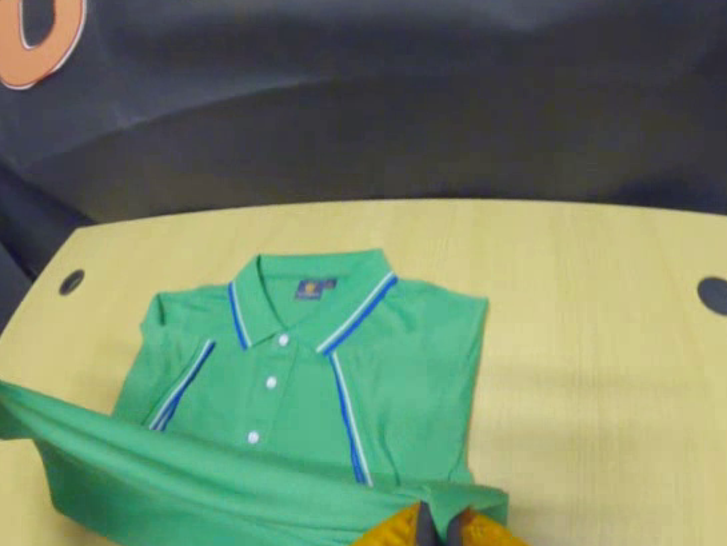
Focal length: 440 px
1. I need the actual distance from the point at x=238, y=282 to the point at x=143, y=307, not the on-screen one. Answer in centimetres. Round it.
14
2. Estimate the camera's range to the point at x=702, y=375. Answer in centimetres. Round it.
26
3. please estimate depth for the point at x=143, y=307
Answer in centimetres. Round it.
47
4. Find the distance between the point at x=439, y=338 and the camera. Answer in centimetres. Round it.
35
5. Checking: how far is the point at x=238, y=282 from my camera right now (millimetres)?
448
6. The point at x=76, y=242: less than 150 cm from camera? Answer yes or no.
yes
